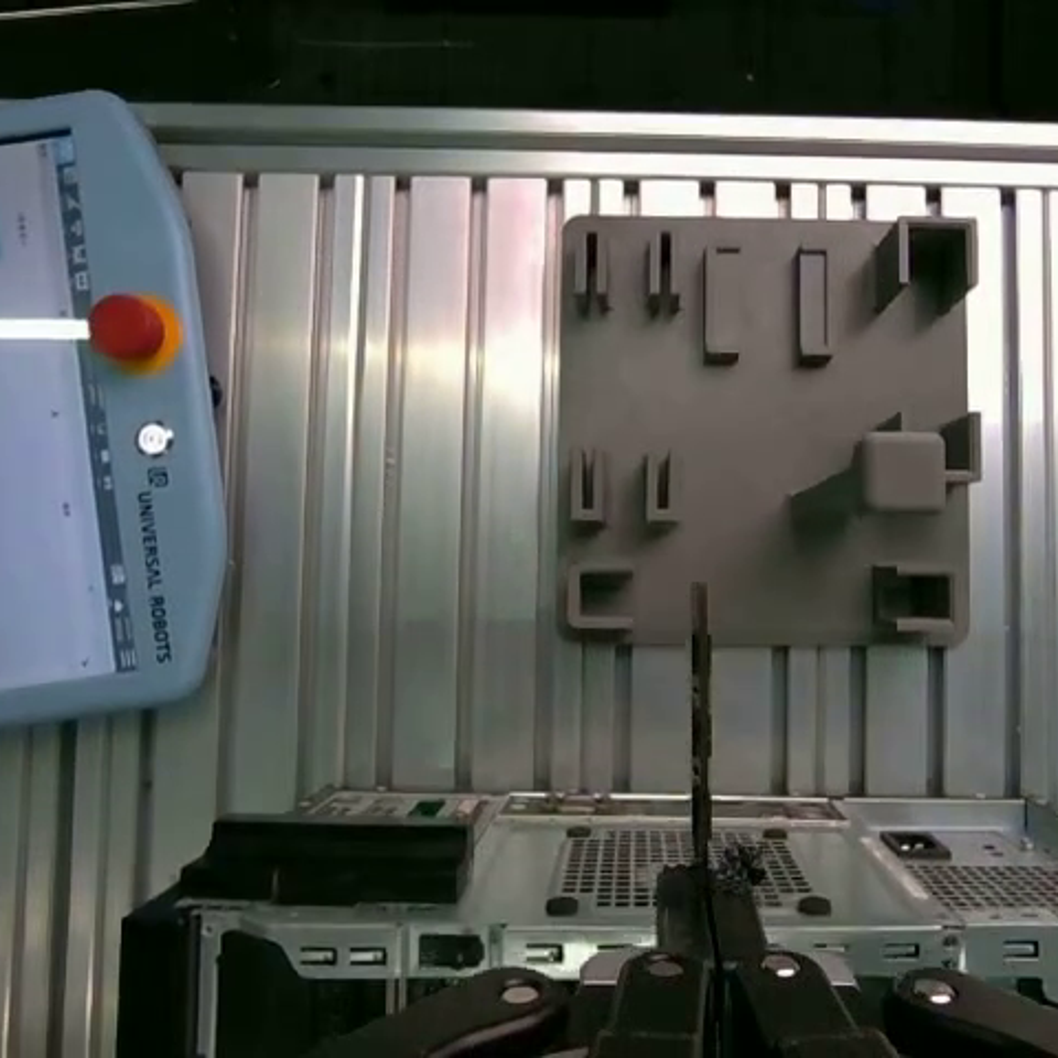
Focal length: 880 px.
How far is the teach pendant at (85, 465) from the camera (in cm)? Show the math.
Real size ≈ 29.2 cm
Edge pixels: (85, 93), (85, 715)
Size in pixels = 715 - 93 = 622 px
Distance from the camera = focal length * real size / size in pixels = 880 * 29.2 / 622 = 41.3 cm
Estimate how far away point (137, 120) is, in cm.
41.6
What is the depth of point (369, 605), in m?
0.440
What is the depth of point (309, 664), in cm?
43.8
